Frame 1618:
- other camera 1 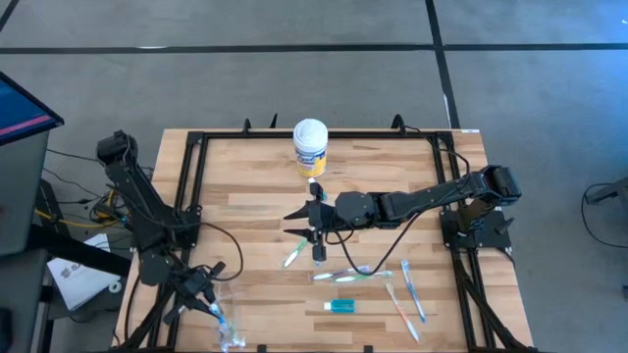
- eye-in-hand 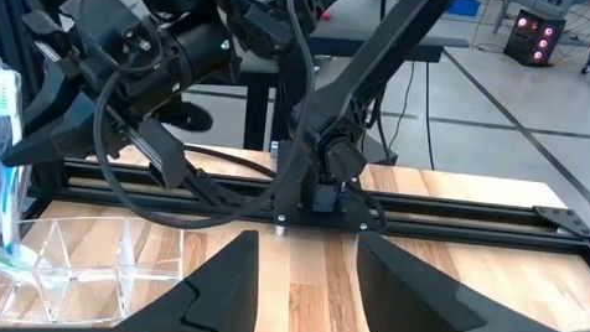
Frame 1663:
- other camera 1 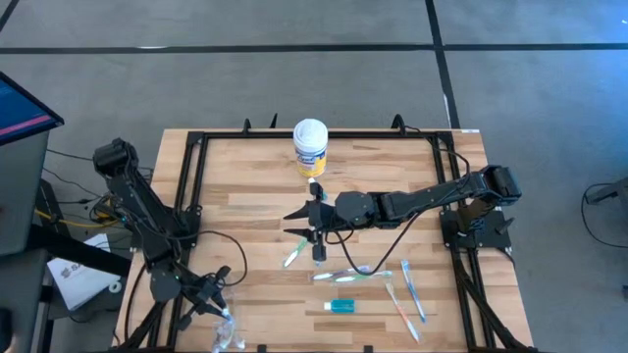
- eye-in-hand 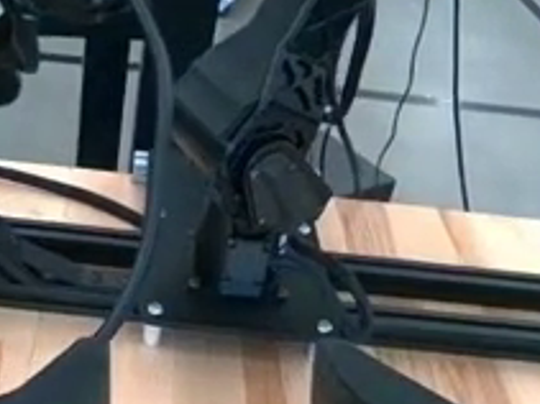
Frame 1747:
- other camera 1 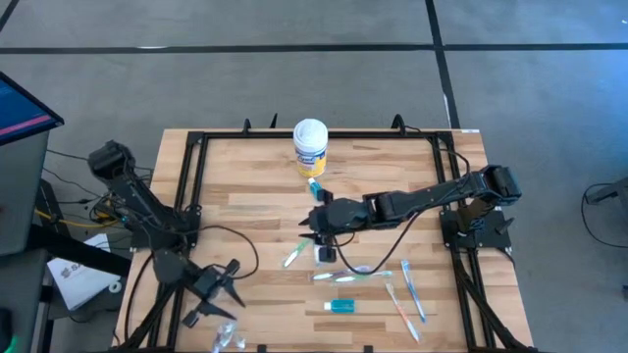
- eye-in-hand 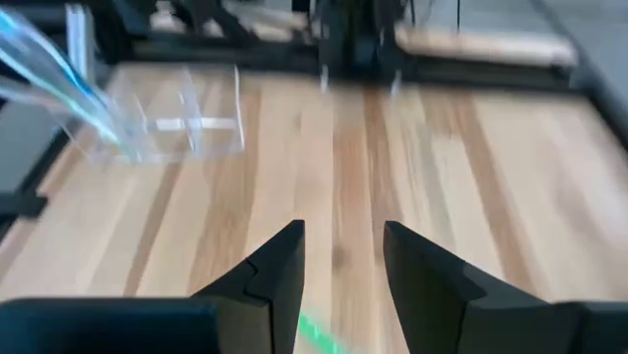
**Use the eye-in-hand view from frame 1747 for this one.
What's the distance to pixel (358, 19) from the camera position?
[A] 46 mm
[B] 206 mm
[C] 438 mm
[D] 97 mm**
C

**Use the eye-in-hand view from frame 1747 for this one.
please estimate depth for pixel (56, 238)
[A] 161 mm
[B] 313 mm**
B

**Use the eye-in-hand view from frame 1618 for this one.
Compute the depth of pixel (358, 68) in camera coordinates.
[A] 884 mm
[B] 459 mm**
B

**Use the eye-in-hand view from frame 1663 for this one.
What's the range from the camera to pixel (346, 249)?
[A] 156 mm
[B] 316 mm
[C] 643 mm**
C

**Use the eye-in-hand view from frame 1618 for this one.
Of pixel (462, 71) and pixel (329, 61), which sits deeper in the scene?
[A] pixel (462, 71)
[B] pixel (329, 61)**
A

